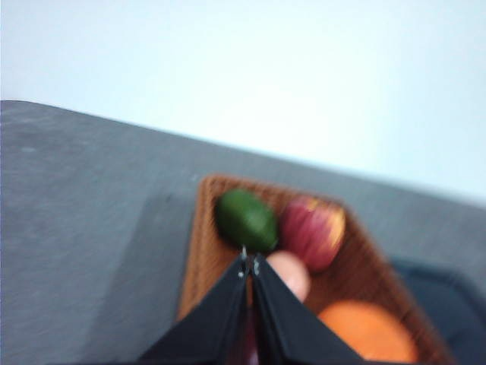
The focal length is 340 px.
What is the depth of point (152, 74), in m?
0.654
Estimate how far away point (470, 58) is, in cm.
70.4
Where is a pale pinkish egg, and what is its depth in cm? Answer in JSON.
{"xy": [292, 274], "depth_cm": 31.2}
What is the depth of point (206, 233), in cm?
31.0
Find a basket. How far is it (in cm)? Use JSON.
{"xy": [200, 251], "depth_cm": 27.9}
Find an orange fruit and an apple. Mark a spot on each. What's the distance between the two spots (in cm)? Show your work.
Orange fruit: at (368, 334), depth: about 23.7 cm
Apple: at (314, 230), depth: about 35.8 cm
Gap in the image plane: about 5.7 cm
Depth gap = 35.8 - 23.7 = 12.1 cm
Distance = sqrt(gap in the image plane^2 + depth gap^2) = sqrt(5.7^2 + 12.1^2) = 13.4 cm
